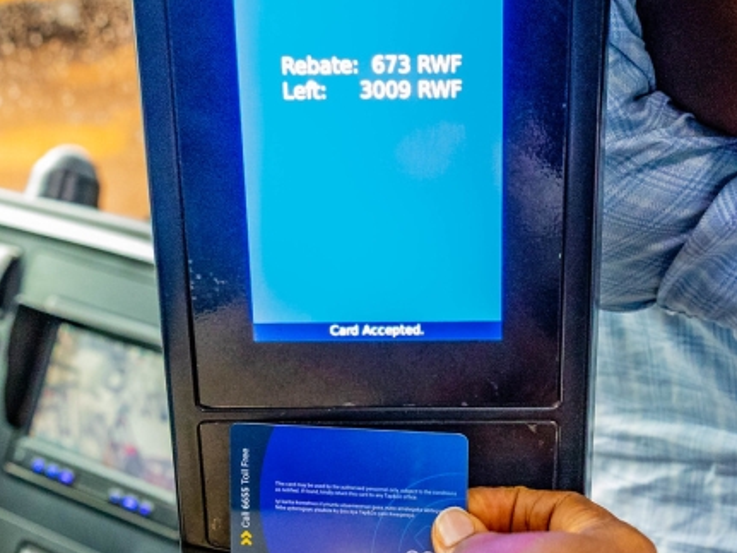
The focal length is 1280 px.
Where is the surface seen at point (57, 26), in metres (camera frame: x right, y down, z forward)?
(-0.41, -0.34, 1.83)

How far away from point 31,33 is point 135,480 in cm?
89

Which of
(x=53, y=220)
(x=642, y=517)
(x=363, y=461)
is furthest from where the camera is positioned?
(x=53, y=220)

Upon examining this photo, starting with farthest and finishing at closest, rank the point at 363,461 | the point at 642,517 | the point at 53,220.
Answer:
1. the point at 53,220
2. the point at 642,517
3. the point at 363,461

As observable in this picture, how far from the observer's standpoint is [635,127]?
0.63m

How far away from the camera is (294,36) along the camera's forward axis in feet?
1.77

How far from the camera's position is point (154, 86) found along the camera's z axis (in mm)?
553

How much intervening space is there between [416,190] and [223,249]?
3.6 inches

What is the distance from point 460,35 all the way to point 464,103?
28mm

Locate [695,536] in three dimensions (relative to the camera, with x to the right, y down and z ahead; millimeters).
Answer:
(195, 156, 740)

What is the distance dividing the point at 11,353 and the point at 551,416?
902 mm

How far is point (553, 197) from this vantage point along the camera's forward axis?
0.55 m

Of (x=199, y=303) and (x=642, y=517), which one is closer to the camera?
(x=199, y=303)

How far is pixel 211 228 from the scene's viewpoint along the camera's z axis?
22.6 inches

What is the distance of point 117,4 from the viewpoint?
1.47m

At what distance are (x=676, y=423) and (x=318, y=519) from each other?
0.82ft

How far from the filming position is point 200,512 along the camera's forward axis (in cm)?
63

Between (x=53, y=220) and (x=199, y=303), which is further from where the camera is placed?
(x=53, y=220)

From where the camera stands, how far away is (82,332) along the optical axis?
1.31 metres

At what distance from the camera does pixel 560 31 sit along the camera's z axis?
1.72ft

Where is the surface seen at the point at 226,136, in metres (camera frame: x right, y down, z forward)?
(-0.06, -0.06, 0.56)

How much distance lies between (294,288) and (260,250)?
0.9 inches
